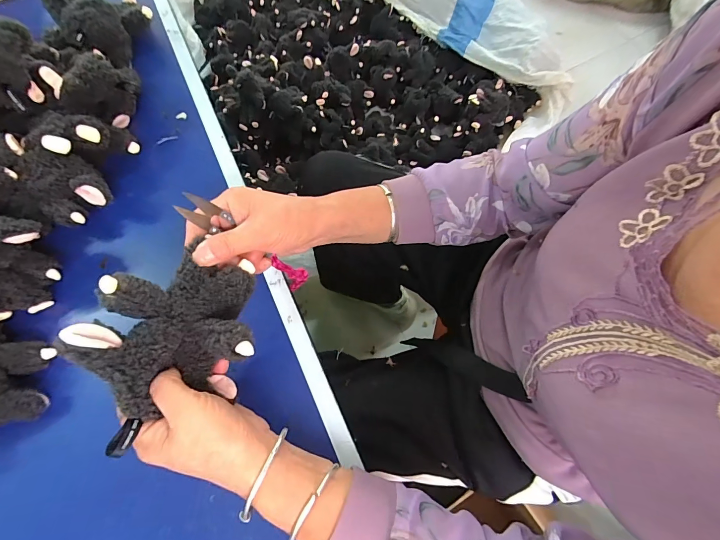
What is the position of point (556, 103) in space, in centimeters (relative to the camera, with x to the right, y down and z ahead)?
(55.4, -46.8, 97.9)

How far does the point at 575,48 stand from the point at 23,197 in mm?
1482

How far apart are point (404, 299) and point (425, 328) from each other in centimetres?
13.7

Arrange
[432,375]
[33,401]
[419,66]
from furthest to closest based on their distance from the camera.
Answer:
[419,66], [432,375], [33,401]

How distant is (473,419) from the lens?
0.428 metres

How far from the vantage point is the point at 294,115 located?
0.943 m

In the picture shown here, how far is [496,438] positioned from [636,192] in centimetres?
31.0

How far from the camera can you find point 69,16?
1.425ft

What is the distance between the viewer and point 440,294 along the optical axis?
553mm

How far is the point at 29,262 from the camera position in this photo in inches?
14.42

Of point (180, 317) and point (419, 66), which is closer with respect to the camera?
point (180, 317)

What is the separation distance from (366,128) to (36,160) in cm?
82.6

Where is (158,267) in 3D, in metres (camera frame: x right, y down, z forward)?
(-0.246, -0.003, 0.424)

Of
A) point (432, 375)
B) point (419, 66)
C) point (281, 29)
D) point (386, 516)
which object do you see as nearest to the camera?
point (386, 516)

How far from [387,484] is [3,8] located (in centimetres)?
88.4

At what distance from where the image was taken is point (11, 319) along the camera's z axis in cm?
37.0

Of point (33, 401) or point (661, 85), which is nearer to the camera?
point (661, 85)

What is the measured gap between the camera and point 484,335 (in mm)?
430

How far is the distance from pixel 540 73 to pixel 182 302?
104.6cm

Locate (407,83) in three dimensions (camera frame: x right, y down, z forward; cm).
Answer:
(14.6, -56.9, 105.9)

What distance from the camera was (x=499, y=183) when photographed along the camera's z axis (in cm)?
36.8

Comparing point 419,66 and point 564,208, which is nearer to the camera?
point 564,208

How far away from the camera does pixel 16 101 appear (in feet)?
1.220
